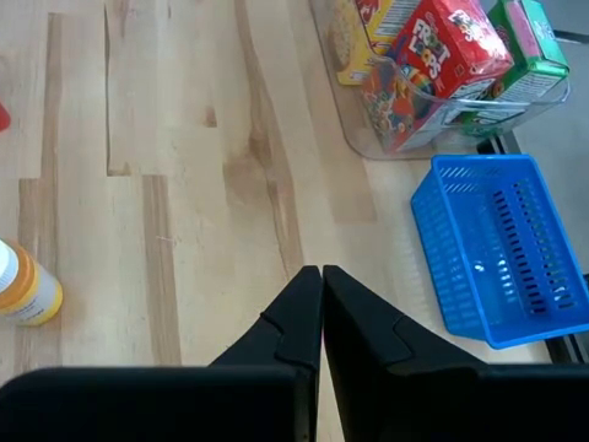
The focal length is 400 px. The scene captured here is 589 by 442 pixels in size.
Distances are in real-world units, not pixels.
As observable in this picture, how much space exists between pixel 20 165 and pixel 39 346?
5.09 inches

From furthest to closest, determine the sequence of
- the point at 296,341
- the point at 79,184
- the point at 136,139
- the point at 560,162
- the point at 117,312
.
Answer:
the point at 560,162 → the point at 136,139 → the point at 79,184 → the point at 117,312 → the point at 296,341

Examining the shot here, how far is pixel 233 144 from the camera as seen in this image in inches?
13.43

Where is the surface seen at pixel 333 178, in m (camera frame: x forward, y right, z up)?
(0.359, 0.034, 0.038)

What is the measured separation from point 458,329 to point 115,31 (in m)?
0.38

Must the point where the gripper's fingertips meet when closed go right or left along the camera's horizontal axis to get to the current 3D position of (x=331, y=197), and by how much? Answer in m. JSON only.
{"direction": "right", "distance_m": 0.023}

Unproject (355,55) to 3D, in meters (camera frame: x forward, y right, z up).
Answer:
(0.367, 0.056, 0.152)

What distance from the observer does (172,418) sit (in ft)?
0.12

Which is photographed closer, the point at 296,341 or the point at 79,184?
the point at 296,341

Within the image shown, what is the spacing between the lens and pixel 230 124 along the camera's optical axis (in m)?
0.35

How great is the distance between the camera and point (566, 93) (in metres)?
0.32

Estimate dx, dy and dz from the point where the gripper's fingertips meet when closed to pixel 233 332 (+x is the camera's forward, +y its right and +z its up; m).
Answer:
(0.177, -0.053, -0.061)

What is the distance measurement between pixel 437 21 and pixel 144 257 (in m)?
0.27

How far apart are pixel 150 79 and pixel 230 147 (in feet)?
0.30

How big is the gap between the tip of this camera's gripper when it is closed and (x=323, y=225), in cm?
23.1

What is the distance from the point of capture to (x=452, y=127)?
1.155 ft

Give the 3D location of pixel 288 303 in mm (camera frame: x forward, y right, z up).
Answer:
(81, -1, -17)

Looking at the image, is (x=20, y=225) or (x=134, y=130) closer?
(x=20, y=225)

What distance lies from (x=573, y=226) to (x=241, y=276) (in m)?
1.83

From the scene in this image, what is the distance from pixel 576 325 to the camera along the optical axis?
0.30m

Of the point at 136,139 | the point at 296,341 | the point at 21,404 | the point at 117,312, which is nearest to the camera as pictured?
the point at 21,404

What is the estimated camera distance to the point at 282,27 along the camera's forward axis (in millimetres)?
407

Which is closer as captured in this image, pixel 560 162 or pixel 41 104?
pixel 41 104

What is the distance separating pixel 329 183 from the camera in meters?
0.36

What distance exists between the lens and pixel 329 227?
1.114ft

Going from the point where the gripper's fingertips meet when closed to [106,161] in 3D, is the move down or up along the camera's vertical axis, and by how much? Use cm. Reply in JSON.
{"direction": "up", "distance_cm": 6.3}
